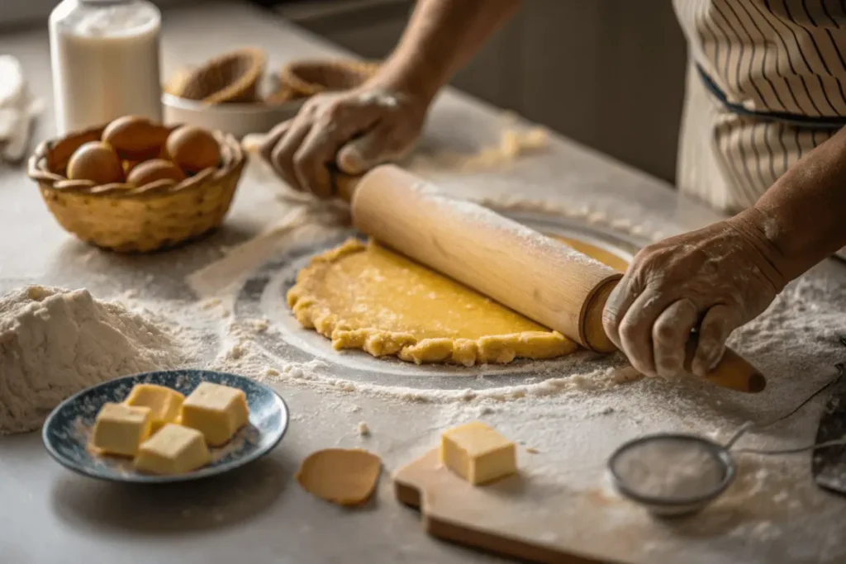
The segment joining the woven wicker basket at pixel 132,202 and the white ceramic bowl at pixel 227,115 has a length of one foot.
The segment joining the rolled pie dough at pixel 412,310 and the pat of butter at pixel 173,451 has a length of one foot.
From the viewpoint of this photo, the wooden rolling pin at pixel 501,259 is four feet away.
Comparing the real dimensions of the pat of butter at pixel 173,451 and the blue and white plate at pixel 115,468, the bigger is the blue and white plate.
